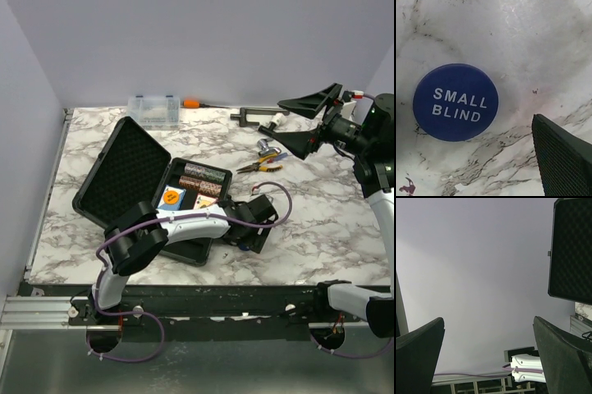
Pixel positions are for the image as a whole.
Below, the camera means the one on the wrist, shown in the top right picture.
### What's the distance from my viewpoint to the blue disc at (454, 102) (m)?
The camera is 0.156 metres from the blue disc at (454, 102).

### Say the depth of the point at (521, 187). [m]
Somewhere near 0.201 metres.

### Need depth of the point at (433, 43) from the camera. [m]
About 0.142 metres from the camera.

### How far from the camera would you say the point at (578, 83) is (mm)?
The camera is 171 millimetres from the point at (578, 83).

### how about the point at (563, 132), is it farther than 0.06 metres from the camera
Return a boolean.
true

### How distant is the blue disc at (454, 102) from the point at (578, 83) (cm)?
About 7.4 centimetres, straight-line.

